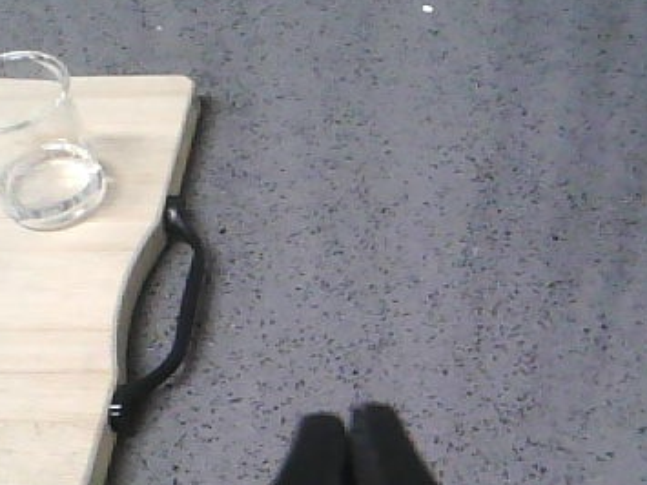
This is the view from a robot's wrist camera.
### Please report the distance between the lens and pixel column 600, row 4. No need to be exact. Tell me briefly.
Looks like 0.49 m.

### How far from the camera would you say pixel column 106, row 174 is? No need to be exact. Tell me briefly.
Pixel column 106, row 174 sits about 0.41 m away.

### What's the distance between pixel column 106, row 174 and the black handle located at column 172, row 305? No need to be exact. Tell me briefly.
Roughly 0.07 m.

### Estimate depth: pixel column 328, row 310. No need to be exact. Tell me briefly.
Close to 0.37 m.

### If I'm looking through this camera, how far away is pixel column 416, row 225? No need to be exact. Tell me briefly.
0.40 m from the camera.

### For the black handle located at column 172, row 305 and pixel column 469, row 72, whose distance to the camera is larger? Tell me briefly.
Probably pixel column 469, row 72.

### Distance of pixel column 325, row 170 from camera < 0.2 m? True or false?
False

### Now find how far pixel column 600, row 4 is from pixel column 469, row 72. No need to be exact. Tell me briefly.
roughly 0.09 m

